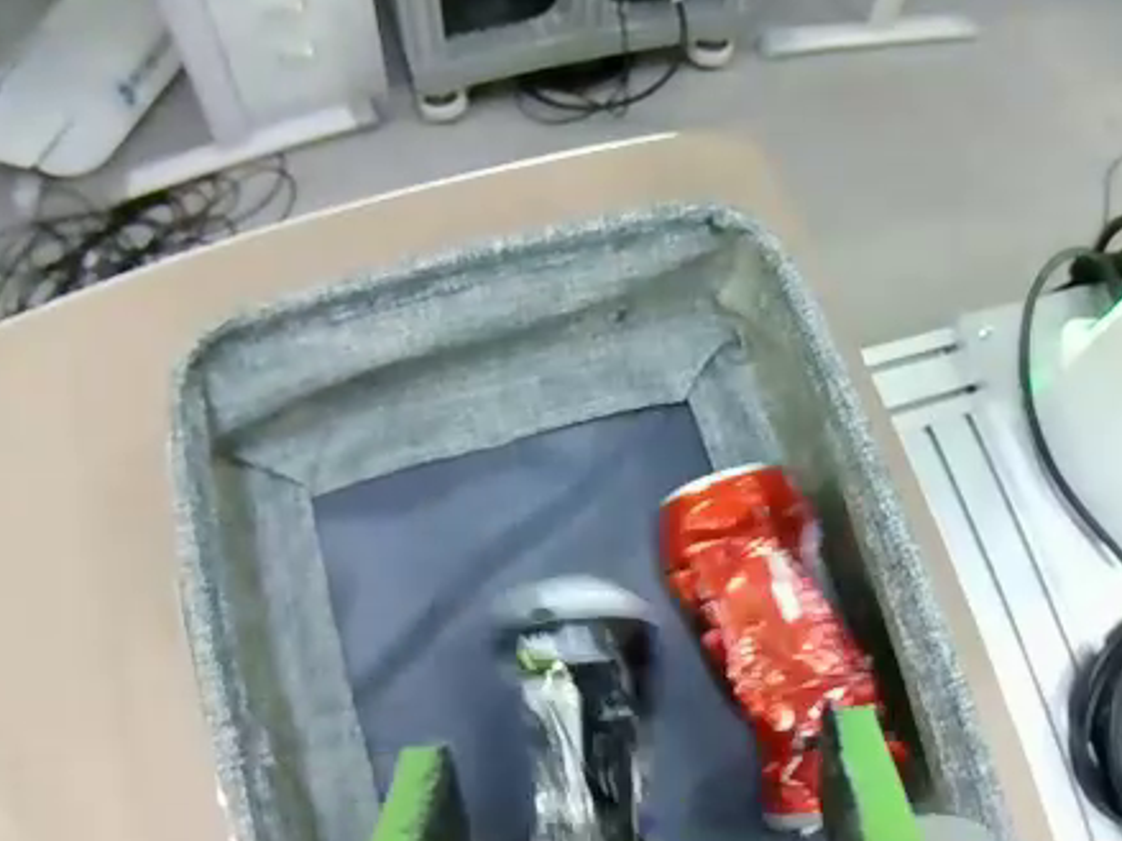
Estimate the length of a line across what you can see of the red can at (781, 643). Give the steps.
Actual size ≈ 4.8 cm
Edges: (714, 670), (843, 620)
Apparent size = √((843 − 714)² + (670 − 620)²) = 138 px
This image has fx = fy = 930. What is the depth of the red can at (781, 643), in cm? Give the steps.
Distance from the camera = focal length × actual size / apparent size = 930 × 4.8 / 138 = 32.3 cm
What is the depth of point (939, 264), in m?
1.390
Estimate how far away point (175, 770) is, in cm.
33.1
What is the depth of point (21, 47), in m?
1.441
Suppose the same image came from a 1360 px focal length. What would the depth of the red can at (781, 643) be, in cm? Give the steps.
Distance from the camera = focal length × actual size / apparent size = 1360 × 4.8 / 138 = 47.3 cm
